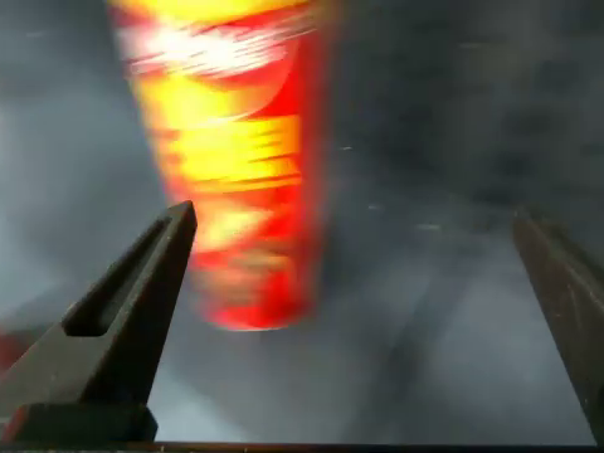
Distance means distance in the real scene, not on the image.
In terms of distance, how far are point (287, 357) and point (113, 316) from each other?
16.5 cm

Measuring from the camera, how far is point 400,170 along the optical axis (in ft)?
0.802

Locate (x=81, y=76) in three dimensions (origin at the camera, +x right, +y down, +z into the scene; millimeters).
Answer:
(-228, -156, 437)

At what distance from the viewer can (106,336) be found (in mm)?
79

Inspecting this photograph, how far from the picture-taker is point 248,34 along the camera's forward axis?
0.109m

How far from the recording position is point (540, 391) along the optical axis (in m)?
0.228

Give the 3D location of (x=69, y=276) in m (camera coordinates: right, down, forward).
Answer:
(-0.146, 0.032, 0.268)

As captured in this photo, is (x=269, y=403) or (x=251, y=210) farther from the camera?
(x=269, y=403)

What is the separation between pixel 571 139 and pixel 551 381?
0.477 feet

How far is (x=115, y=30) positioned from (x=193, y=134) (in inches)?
11.84

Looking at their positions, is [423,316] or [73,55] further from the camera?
[73,55]

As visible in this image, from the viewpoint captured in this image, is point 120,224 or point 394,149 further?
point 120,224

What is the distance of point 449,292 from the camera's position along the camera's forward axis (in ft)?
0.855

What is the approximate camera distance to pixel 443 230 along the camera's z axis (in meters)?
0.245

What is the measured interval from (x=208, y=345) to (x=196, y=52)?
0.573 feet

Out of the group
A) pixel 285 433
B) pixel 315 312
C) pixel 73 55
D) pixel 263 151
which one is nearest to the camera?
pixel 263 151

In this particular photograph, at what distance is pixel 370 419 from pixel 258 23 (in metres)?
0.194

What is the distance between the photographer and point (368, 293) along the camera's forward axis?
0.272 m

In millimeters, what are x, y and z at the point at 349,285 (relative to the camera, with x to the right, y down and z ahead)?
(32, 40, 275)

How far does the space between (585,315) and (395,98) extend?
0.166 m

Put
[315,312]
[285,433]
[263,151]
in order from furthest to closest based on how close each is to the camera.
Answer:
[315,312] > [285,433] > [263,151]

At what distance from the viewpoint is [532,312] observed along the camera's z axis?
236 mm

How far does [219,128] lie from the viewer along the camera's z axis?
5.09 inches
